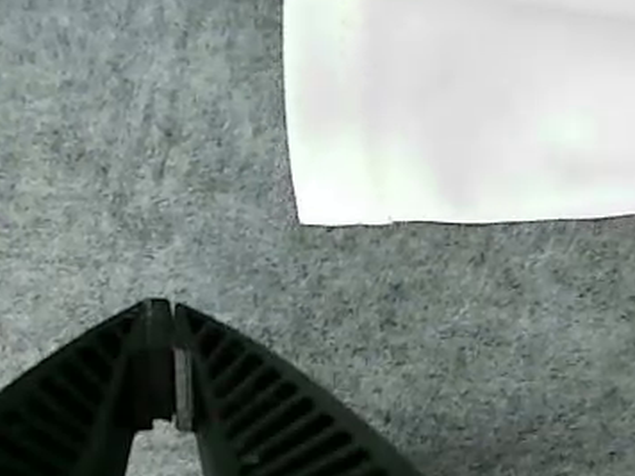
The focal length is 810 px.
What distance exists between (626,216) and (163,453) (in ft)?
0.444

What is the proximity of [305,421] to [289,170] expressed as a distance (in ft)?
0.313

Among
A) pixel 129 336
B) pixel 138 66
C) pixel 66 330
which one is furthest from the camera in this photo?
pixel 66 330

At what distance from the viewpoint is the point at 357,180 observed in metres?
0.190

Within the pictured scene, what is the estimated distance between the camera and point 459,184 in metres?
0.194

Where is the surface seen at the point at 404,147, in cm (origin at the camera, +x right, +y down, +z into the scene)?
(1.9, -2.1, 18.7)

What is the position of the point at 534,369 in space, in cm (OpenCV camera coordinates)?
(5.6, 3.4, 22.7)

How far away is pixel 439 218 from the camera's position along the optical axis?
199mm

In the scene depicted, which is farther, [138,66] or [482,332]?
[482,332]

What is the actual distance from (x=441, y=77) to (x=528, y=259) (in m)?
0.055

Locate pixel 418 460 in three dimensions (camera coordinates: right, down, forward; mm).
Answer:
(28, 62, 239)

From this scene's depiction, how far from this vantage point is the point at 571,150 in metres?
0.193

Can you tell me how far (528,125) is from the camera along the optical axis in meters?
0.188

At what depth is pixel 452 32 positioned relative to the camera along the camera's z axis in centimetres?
17.5

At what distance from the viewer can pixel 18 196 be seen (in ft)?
0.600

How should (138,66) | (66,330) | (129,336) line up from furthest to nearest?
(66,330), (138,66), (129,336)

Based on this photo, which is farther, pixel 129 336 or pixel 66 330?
pixel 66 330

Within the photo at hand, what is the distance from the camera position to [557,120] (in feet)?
0.619

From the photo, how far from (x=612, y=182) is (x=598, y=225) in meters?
0.013

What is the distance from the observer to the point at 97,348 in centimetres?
11.4

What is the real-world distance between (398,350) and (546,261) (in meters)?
0.043

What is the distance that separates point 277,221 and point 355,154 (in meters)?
0.025
